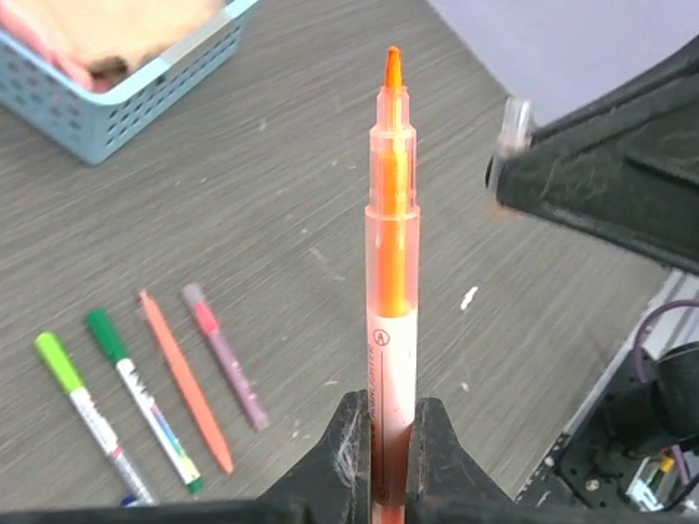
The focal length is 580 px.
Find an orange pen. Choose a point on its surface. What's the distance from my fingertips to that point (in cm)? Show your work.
Where the fingertips would meet: at (385, 403), depth: about 14.9 cm
Orange pen: at (165, 339), depth: about 40.1 cm
Forward = object depth - fingertip depth = 40.1 - 14.9 = 25.2 cm
Right of the fingertips: about -15.7 cm
Down from the fingertips: about -1.6 cm
Total distance = sqrt(forward^2 + right^2 + down^2) = sqrt(25.2^2 + (-15.7)^2 + (-1.6)^2) = 29.7 cm
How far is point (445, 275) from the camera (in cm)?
54.8
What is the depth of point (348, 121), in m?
0.571
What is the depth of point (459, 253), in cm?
56.8
